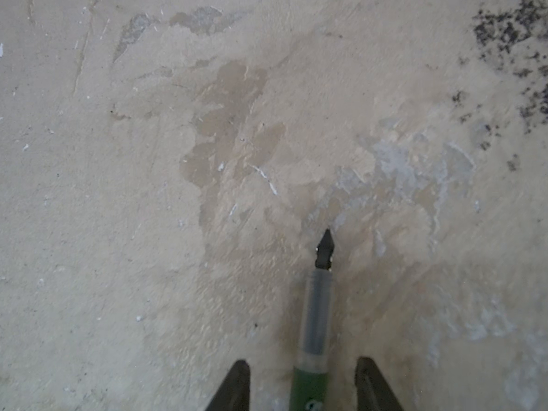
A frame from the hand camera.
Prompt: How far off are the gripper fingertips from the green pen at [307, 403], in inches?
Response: 0.5 in

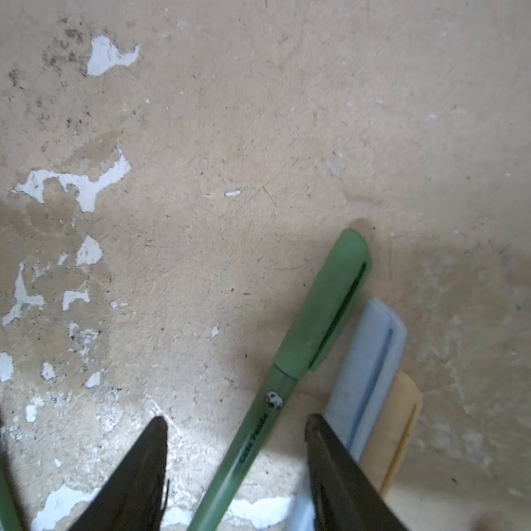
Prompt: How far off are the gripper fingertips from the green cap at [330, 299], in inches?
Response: 2.3 in

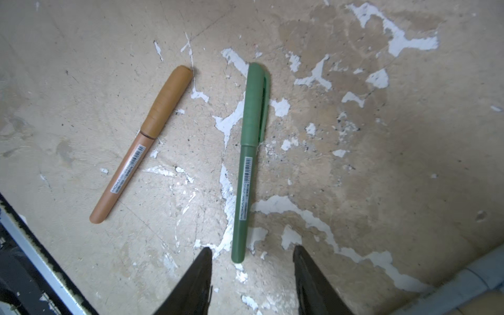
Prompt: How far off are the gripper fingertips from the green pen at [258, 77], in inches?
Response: 4.4 in

